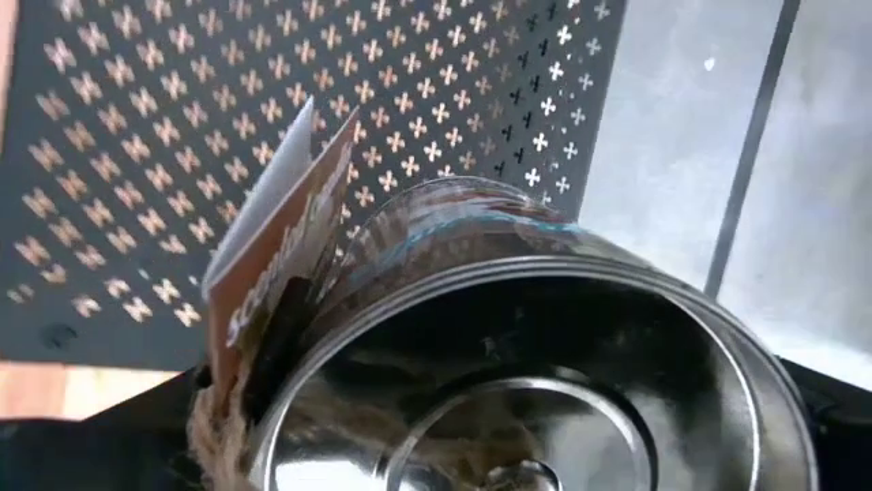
Tell me the sideways offset of the silver tin at pixel x=547, y=368 relative to the end effector.
=> 8 mm to the right.
Looking at this photo, what's the depth of the silver tin at pixel x=547, y=368?
A: 46 mm
B: 79 mm
=> B
